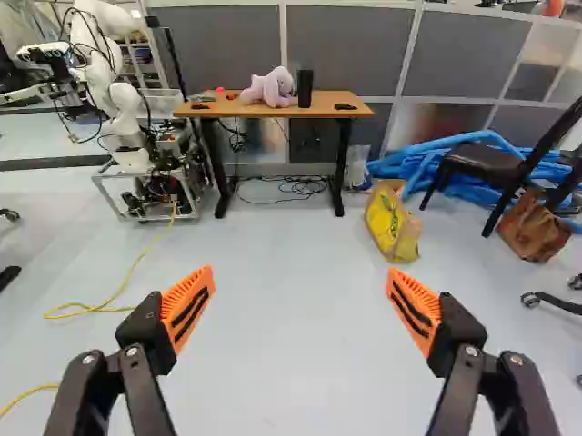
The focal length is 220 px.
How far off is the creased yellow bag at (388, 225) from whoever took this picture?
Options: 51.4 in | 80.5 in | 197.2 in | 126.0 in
51.4 in
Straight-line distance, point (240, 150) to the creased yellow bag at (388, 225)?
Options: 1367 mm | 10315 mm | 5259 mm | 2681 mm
1367 mm
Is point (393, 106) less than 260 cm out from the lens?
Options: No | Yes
Yes
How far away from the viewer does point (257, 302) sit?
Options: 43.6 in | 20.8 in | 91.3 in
43.6 in
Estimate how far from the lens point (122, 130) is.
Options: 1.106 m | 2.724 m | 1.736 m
1.106 m
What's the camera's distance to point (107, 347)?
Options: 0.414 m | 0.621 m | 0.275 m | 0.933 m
0.933 m
